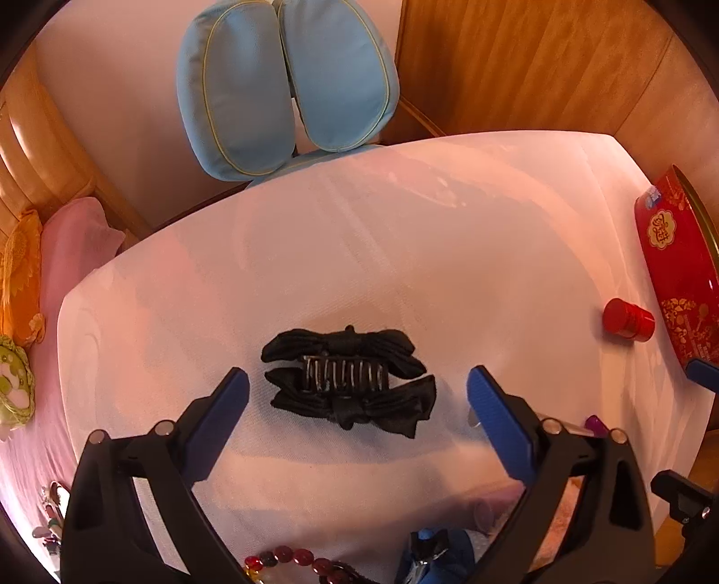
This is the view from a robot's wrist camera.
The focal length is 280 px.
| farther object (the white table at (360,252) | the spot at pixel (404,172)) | the spot at pixel (404,172) |
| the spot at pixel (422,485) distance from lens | 4.1 in |
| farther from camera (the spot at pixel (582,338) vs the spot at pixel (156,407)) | the spot at pixel (582,338) |
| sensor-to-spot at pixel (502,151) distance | 7.4 in |
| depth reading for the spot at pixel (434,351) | 5.1 in |
